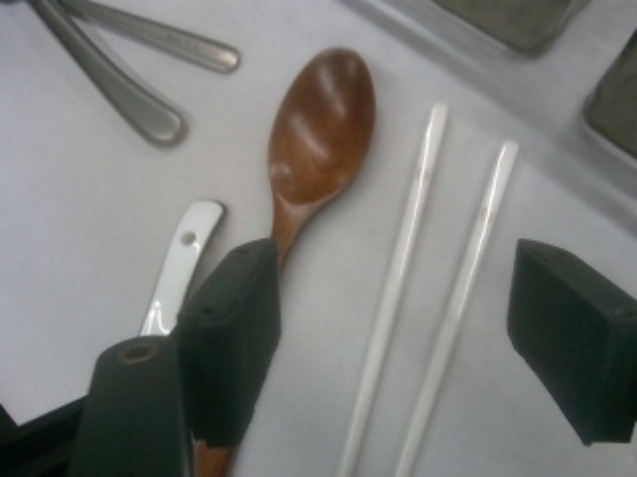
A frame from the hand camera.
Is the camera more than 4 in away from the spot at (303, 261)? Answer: Yes
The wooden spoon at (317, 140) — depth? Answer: About 6.7 in
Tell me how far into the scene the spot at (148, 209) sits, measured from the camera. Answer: About 7.8 in
